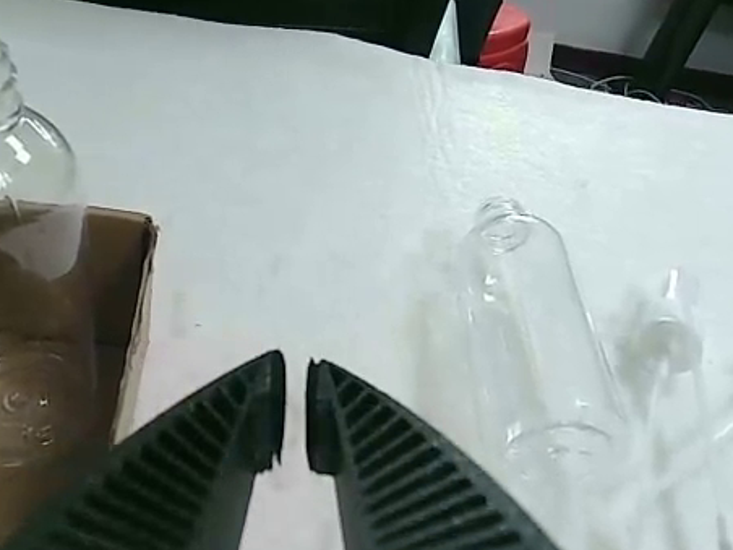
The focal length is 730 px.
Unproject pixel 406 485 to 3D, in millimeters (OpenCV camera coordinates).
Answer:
(5, 28, 98)

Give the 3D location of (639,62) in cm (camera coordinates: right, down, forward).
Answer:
(70.3, -54.8, 192.4)

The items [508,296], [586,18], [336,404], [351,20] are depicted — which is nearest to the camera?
[336,404]

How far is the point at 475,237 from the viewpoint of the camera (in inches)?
12.23

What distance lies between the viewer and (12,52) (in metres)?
0.331

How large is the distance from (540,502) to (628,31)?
1924 mm

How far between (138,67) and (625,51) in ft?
6.051

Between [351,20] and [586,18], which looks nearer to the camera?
[351,20]

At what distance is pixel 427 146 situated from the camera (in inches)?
13.88

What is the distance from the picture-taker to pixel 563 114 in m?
0.403

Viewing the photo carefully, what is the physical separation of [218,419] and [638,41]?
2051 mm

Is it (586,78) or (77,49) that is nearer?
(77,49)

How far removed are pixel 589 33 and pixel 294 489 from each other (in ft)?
6.336

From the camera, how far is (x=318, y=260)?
28.0 cm

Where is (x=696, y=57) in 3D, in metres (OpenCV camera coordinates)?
(0.832, -0.550, 1.894)

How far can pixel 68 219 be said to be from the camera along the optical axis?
0.155 m

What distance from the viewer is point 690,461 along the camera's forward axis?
25.2 cm

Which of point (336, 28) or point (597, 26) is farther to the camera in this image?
point (597, 26)

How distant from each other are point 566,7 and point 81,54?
5.750ft

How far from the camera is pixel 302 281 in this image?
0.885 ft

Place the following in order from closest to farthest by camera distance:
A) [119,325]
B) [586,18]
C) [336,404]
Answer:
[336,404]
[119,325]
[586,18]

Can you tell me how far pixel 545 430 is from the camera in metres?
0.247

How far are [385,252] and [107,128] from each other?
13.1 centimetres
